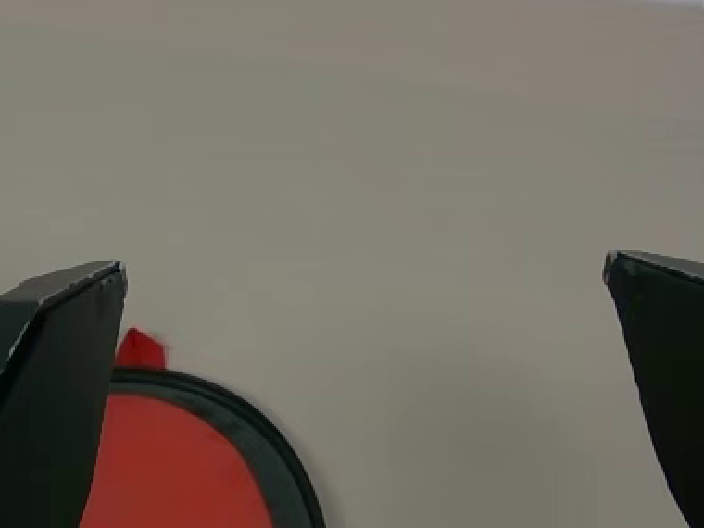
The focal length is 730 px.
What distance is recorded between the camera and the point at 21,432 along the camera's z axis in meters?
0.067

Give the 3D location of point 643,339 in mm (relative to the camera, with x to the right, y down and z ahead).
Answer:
(37, 9, 99)

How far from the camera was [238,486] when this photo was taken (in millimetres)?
263

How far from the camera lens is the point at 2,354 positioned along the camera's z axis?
6.7cm

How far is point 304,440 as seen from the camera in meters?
0.287

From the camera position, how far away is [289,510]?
0.848ft

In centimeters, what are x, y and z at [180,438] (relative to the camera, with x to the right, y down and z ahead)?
(-6.3, 6.4, 27.1)

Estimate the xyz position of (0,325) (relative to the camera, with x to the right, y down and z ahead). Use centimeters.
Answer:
(-3.5, 0.6, 7.1)

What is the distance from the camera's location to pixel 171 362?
0.302 meters

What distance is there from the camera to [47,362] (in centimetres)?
7.3

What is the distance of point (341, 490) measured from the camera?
0.276m

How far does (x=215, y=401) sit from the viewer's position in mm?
282
